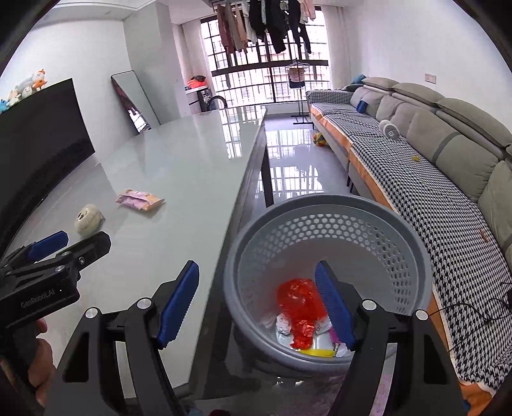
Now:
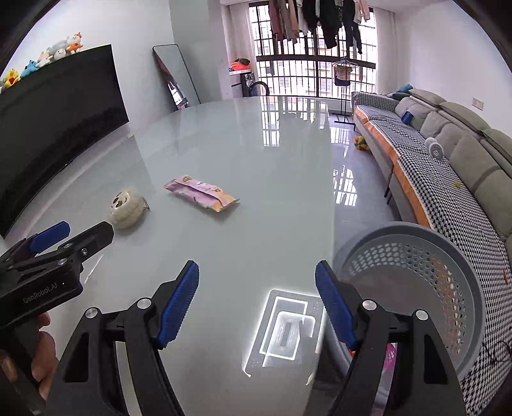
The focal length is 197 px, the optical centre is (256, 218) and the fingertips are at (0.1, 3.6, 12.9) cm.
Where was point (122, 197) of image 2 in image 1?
[83, 211]
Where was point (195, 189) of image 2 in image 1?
[133, 197]
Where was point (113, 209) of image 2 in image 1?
[77, 221]
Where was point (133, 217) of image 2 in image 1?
[92, 226]
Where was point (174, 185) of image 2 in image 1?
[121, 198]
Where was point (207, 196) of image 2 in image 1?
[141, 201]
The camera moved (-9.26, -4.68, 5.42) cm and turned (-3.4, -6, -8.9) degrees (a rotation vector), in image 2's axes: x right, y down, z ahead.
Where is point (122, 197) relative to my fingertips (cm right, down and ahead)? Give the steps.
In image 1: (83, 211)
Lens distortion: too large to triangulate
Depth by eye ≈ 24.4 cm
Right of the camera ≈ -20.0 cm
Down from the camera ≈ -3.1 cm
Offset = (right, down, depth) − fingertips = (-20.0, -3.1, 24.4) − (0.1, 3.6, 12.9) = (-20.1, -6.7, 11.5) cm
If I closed now, would that point be between the fingertips? no
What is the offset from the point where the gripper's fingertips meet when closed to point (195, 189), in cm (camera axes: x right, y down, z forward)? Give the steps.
In image 1: (133, 197)
Lens distortion: too large to triangulate
Depth by eye ≈ 26.6 cm
Right of the camera ≈ -8.6 cm
Down from the camera ≈ -4.1 cm
Offset = (right, down, depth) − fingertips = (-8.6, -4.1, 26.6) − (0.1, 3.6, 12.9) = (-8.7, -7.7, 13.7) cm
If I closed now, would that point be between the fingertips? no
